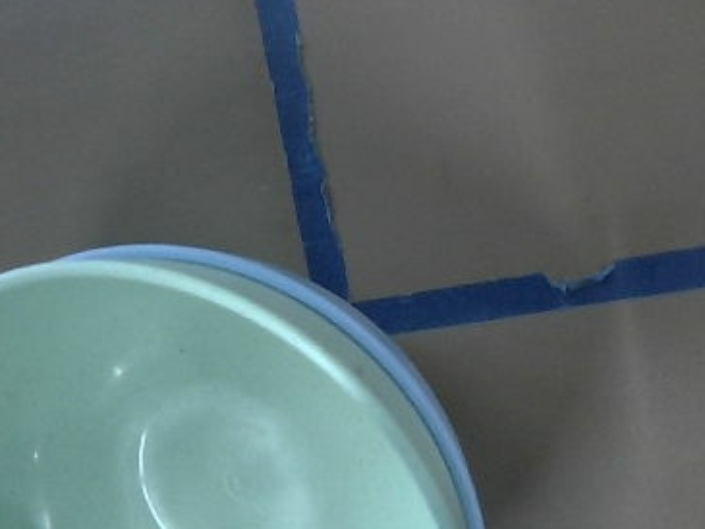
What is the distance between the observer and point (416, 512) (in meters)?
0.200

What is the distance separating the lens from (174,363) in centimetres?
21.7

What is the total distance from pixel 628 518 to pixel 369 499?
6.4cm

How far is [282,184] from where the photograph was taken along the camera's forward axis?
223 mm

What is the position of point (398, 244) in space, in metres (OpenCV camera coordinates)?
(0.011, -0.005, 0.219)

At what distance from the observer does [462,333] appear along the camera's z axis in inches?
8.61

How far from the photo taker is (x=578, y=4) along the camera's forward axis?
0.662ft

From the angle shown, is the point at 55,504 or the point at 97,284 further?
the point at 55,504

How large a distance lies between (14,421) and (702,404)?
161 mm

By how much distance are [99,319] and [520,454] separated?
4.16 inches

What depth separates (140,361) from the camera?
21.5 cm

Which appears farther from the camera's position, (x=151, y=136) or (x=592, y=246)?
(x=151, y=136)

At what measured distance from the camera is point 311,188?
0.728ft

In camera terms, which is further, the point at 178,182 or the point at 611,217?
the point at 178,182

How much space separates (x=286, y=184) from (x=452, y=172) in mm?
42

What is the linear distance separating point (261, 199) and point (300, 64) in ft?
0.114

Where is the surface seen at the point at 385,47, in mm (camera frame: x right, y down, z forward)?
(8, -52, 213)

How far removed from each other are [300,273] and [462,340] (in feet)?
0.145

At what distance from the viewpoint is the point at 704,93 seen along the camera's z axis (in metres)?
0.198

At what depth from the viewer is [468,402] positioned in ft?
0.724

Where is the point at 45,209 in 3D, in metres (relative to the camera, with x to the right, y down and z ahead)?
(-0.081, -0.015, 0.239)
